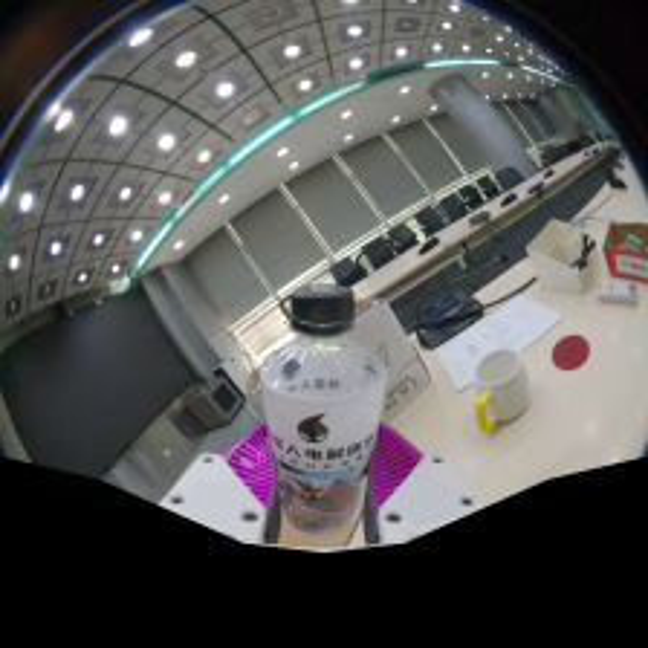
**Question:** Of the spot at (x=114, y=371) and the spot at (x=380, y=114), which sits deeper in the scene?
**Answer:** spot at (x=380, y=114)

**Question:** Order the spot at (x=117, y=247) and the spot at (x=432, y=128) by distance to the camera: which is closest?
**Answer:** spot at (x=117, y=247)

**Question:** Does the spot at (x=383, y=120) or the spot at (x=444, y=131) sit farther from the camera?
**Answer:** spot at (x=444, y=131)

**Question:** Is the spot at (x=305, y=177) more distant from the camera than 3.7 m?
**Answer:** Yep.

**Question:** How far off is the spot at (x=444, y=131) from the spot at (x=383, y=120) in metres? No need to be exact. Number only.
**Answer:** 2.0

